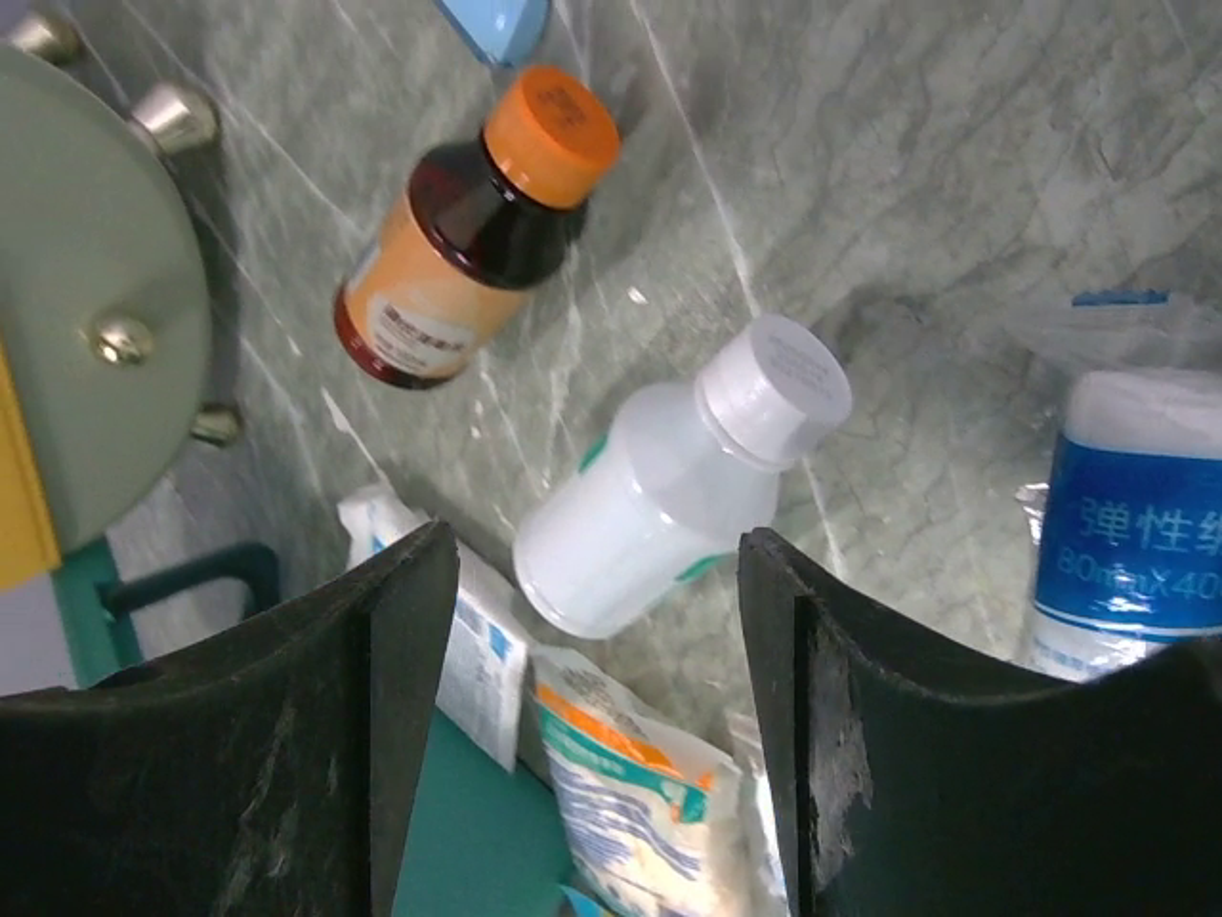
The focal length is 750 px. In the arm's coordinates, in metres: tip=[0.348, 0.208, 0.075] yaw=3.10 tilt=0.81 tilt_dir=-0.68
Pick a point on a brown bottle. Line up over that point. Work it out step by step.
Brown bottle: at (485, 218)
Spot straight below the gripper: (676, 497)
Gap right in the picture: about -0.061 m
Gap up in the picture: about 0.053 m
Picture right, in the arm's axes = (cos(yaw), sin(yaw)) = (cos(3.10), sin(3.10)) = (-0.999, 0.042)
Picture up, in the arm's axes = (-sin(yaw), cos(yaw)) = (-0.042, -0.999)
Move = gap right * picture right + gap up * picture up = -0.061 * (-0.999, 0.042) + 0.053 * (-0.042, -0.999) = (0.059, -0.056) m
Target = tip + move = (0.348, 0.208) + (0.059, -0.056) = (0.407, 0.152) m
Distance to move = sqrt(0.059^2 + (-0.056)^2) = 0.081 m
Lined up before the move (within 0.02 m)? 0.081 >= 0.02, so no
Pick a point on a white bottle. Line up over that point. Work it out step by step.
White bottle: at (663, 497)
Spot straight below the gripper: (676, 497)
Gap right in the picture: about -0.003 m
Gap up in the picture: about 0.000 m
Picture right, in the arm's axes = (cos(yaw), sin(yaw)) = (cos(3.10), sin(3.10)) = (-0.999, 0.042)
Picture up, in the arm's axes = (-sin(yaw), cos(yaw)) = (-0.042, -0.999)
Move = gap right * picture right + gap up * picture up = -0.003 * (-0.999, 0.042) + 0.000 * (-0.042, -0.999) = (0.003, 0.000) m
Target = tip + move = (0.348, 0.208) + (0.003, 0.000) = (0.351, 0.208) m
Distance to move = sqrt(0.003^2 + 0.000^2) = 0.003 m
Lined up before the move (within 0.02 m)? 0.003 < 0.02, so yes
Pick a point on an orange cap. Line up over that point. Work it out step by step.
Orange cap: at (548, 134)
Spot straight below the gripper: (676, 497)
Gap right in the picture: about -0.043 m
Gap up in the picture: about 0.072 m
Picture right, in the arm's axes = (cos(yaw), sin(yaw)) = (cos(3.10), sin(3.10)) = (-0.999, 0.042)
Picture up, in the arm's axes = (-sin(yaw), cos(yaw)) = (-0.042, -0.999)
Move = gap right * picture right + gap up * picture up = -0.043 * (-0.999, 0.042) + 0.072 * (-0.042, -0.999) = (0.040, -0.074) m
Target = tip + move = (0.348, 0.208) + (0.040, -0.074) = (0.388, 0.134) m
Distance to move = sqrt(0.040^2 + (-0.074)^2) = 0.084 m
Lined up before the move (within 0.02 m)? 0.084 >= 0.02, so no
